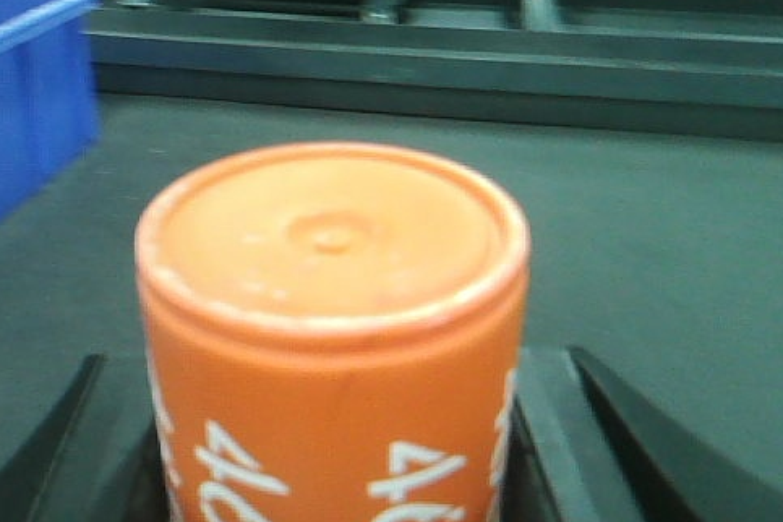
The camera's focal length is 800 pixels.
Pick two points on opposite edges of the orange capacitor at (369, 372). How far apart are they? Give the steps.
Real size: about 4.1 cm
Edges: (149, 372), (516, 372)
Apparent size = 516 - 149 = 367 px
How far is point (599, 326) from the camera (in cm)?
60.6
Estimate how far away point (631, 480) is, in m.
0.086
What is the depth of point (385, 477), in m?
0.084
